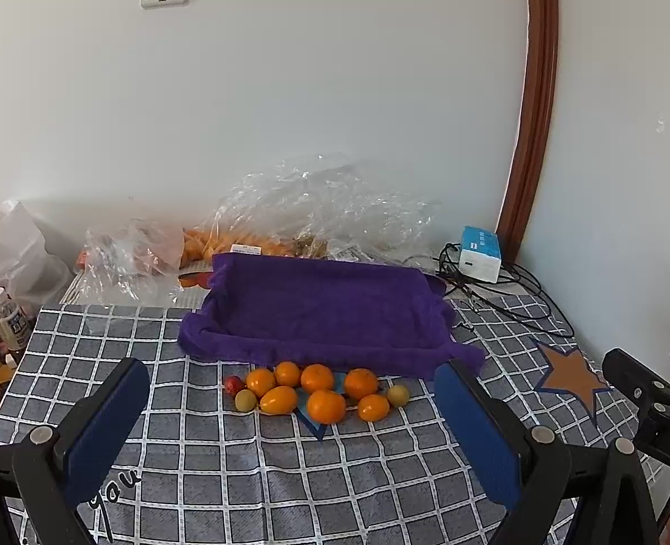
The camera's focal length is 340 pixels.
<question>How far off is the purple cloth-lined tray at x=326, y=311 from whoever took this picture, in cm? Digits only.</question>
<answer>51.7</answer>
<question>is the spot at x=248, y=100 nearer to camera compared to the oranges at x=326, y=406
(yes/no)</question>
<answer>no</answer>
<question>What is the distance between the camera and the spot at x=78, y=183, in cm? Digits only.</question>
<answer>53.8</answer>
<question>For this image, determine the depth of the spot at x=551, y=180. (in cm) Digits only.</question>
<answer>66.1</answer>
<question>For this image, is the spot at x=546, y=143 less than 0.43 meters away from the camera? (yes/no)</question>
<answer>no</answer>
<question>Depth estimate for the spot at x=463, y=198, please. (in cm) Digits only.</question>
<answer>75.7</answer>
